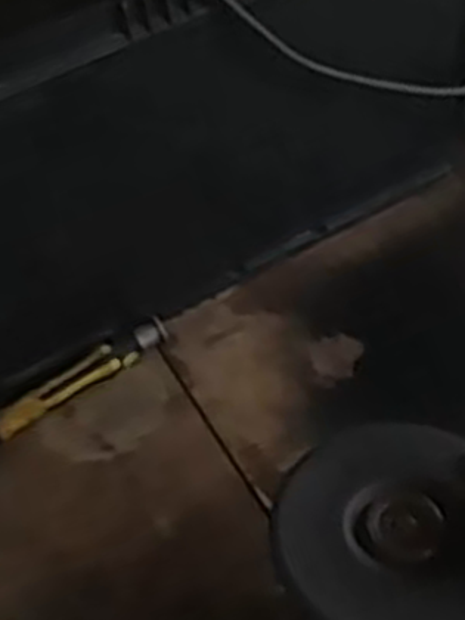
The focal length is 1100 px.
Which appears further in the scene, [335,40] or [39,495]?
[39,495]

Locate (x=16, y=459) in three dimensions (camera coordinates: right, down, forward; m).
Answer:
(-0.105, 0.073, 0.539)

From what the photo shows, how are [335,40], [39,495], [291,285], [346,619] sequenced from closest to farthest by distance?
[346,619] → [335,40] → [39,495] → [291,285]

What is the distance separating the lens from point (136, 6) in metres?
0.427

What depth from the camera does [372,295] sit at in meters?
0.576

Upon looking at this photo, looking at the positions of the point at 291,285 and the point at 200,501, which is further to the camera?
the point at 291,285

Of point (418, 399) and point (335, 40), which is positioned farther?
point (418, 399)

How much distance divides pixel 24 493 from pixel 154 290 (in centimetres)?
12.0

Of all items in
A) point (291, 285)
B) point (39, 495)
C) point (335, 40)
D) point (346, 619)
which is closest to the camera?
point (346, 619)

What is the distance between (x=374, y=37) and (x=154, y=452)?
0.727 ft

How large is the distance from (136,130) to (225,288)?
12.0 centimetres

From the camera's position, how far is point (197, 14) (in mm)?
441

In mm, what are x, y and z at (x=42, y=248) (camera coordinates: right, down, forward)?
(-88, -28, 509)

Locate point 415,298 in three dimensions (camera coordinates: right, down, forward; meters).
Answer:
(0.096, -0.006, 0.575)

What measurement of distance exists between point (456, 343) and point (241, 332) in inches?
4.35

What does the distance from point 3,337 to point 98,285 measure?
0.053 m

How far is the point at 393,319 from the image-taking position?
1.862 ft

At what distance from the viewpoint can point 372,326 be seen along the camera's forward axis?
1.856 ft

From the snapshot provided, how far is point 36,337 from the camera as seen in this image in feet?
1.774

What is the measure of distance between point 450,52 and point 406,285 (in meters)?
0.124

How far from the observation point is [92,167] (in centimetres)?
49.4

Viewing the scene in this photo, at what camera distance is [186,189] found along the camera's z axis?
533mm

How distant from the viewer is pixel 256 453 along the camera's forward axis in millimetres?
528
